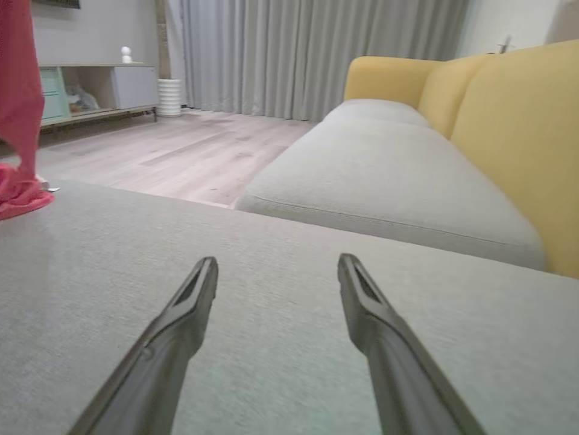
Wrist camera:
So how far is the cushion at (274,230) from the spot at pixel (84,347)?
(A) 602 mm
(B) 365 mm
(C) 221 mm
C
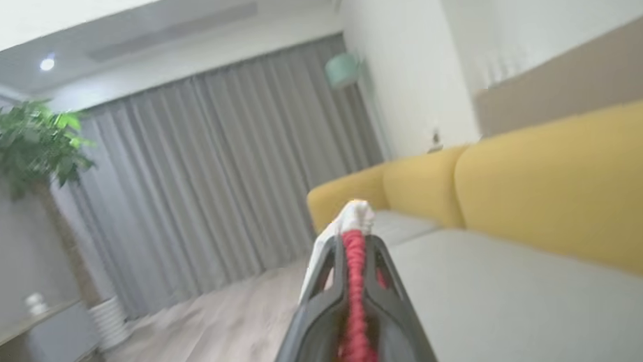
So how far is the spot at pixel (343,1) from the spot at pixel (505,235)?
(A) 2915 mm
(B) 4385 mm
A
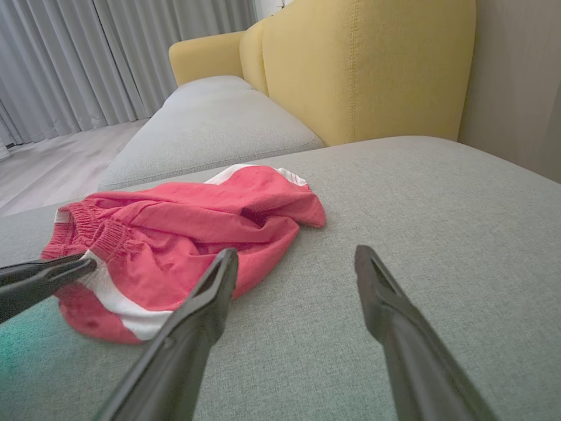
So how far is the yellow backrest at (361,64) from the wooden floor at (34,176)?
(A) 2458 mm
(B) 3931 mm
A
